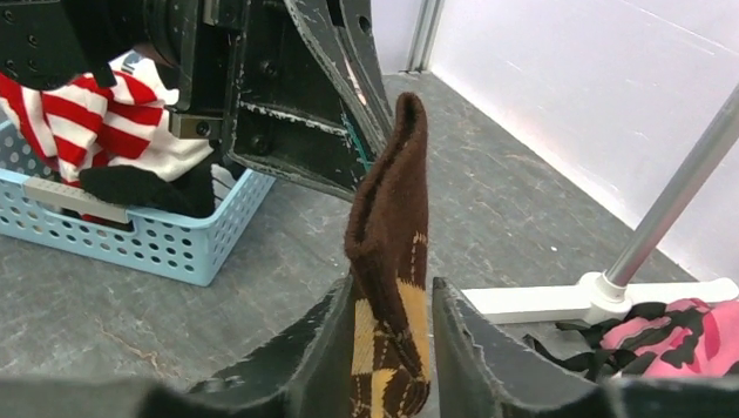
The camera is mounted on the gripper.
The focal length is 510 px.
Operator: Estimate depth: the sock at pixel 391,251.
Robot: about 13.3 cm
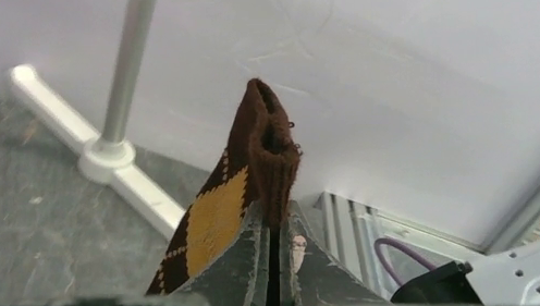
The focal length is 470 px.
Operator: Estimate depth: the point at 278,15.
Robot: about 56.4 cm
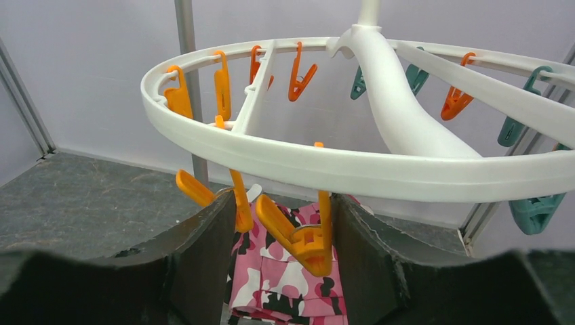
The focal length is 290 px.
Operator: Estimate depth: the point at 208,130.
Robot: about 12.4 cm
